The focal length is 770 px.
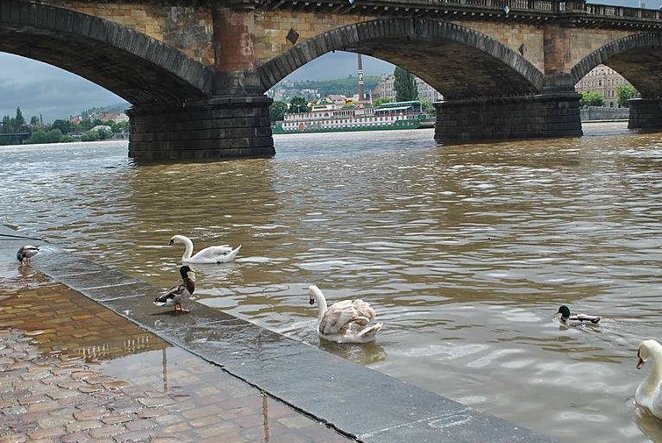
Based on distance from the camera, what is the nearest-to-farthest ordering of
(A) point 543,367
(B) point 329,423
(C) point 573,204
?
(B) point 329,423 < (A) point 543,367 < (C) point 573,204

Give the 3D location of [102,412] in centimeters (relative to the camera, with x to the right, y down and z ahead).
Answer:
(-131, 109, 438)

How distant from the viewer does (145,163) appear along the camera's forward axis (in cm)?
3755

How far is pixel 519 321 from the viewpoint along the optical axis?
6687 millimetres

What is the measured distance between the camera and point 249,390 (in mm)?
4703

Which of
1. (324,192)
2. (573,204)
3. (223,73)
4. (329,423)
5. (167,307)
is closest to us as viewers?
(329,423)

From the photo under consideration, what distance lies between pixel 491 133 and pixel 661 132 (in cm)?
1192

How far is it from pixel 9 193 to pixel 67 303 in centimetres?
1930

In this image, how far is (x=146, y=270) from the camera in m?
9.65

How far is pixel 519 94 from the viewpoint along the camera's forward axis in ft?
167

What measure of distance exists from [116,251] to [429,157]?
24.3 meters

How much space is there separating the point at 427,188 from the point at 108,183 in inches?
473

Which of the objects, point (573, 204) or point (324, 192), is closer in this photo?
point (573, 204)

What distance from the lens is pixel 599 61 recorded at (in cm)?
5311

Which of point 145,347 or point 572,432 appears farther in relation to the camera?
point 145,347

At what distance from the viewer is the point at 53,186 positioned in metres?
26.8

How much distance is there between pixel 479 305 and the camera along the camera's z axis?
7250mm

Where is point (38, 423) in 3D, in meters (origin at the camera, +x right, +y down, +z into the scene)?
(-1.63, 1.12, 4.26)

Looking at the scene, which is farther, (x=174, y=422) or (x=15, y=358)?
(x=15, y=358)

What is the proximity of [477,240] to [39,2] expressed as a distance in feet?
80.0

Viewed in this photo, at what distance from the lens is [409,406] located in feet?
14.4

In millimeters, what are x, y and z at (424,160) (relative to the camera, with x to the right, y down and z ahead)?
(3891, -2550, 32245)

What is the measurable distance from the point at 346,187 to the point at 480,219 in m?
7.98
